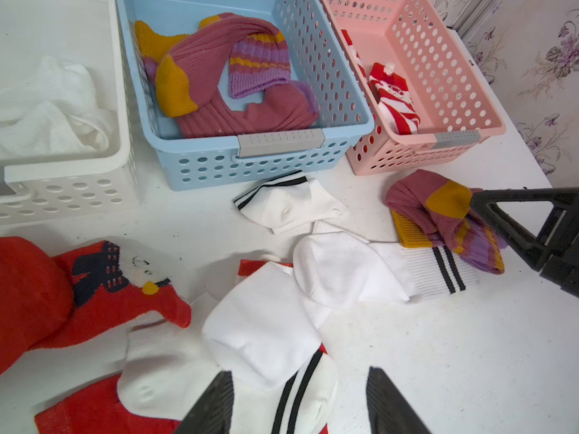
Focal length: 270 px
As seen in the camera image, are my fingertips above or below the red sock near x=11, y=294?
Below.

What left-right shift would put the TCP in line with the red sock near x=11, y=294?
197 millimetres to the left.

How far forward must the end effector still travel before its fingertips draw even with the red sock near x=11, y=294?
80 millimetres.

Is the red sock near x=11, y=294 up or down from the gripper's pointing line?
Down.

